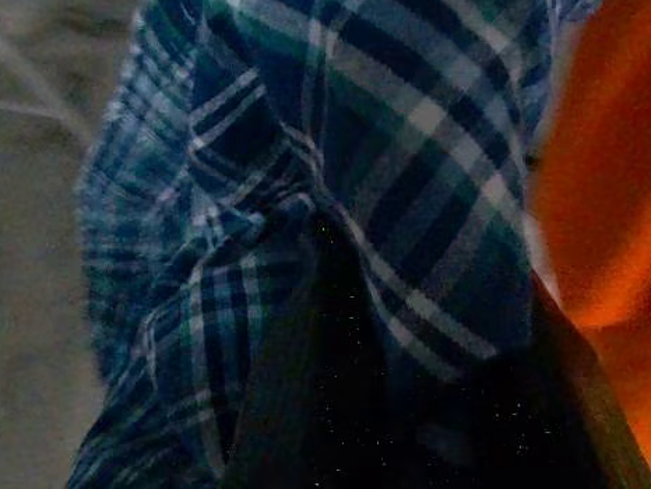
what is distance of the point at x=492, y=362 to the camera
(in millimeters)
60 millimeters from the camera.
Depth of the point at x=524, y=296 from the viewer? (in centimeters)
The point at x=524, y=296 sits about 6.0 centimeters away.
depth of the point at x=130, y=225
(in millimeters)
The depth is 168 millimeters.
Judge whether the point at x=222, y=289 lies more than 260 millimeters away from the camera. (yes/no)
No.
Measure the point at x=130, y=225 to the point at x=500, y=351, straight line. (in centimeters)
Somewhere around 13.3 centimeters.
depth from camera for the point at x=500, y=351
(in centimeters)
It's roughly 6.0 centimeters from the lens.
